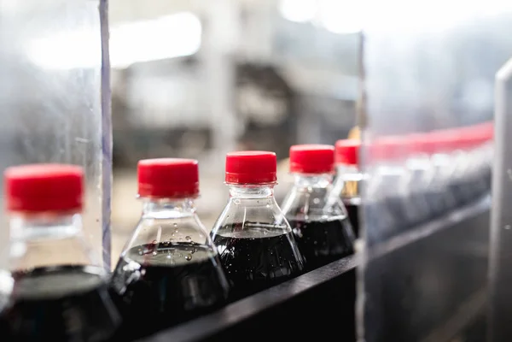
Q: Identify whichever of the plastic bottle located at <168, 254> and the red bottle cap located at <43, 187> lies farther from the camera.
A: the plastic bottle
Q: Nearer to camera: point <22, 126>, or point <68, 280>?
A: point <68, 280>
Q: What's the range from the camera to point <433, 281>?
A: roughly 470 millimeters
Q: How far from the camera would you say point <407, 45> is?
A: roughly 440 millimeters
